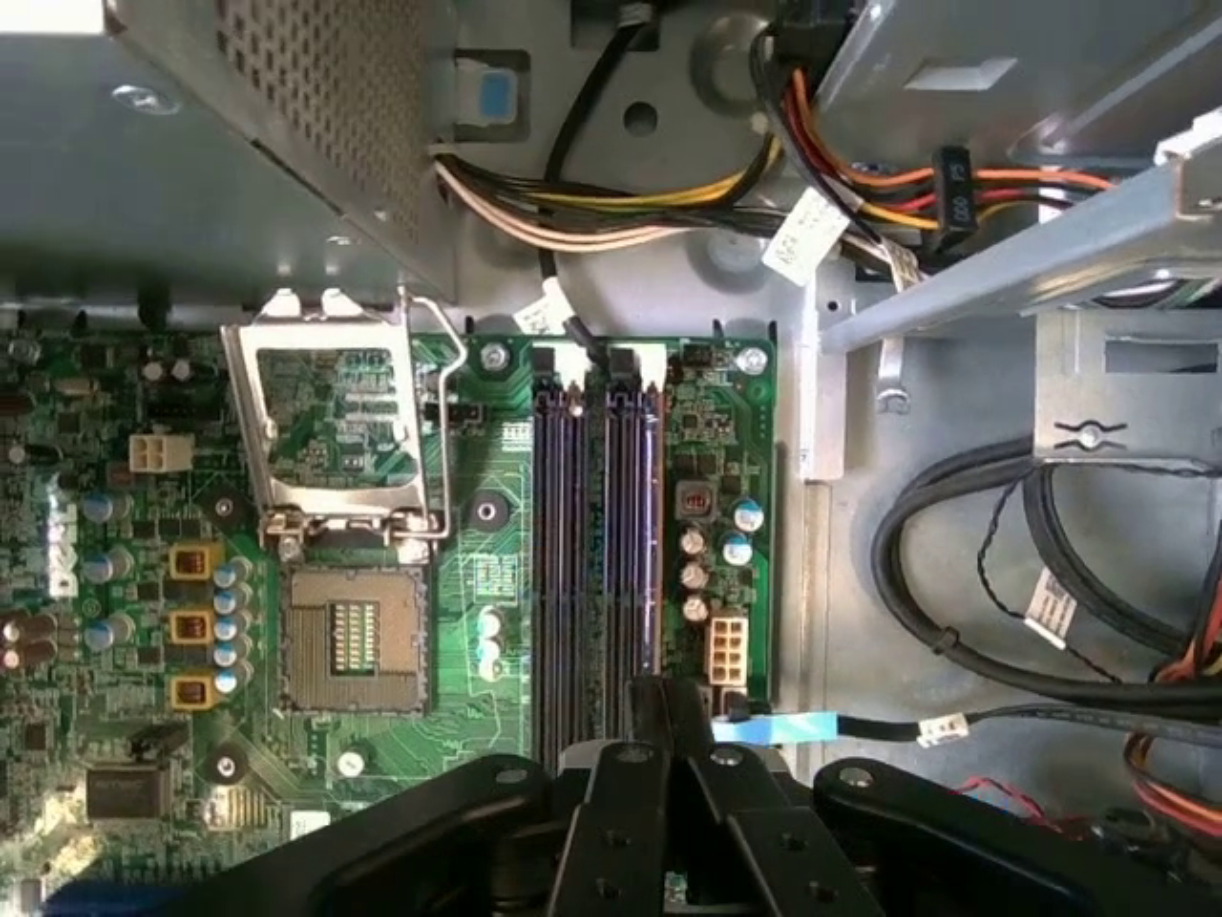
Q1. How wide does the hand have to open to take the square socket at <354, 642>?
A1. 4 cm

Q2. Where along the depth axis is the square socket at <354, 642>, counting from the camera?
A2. 21 cm

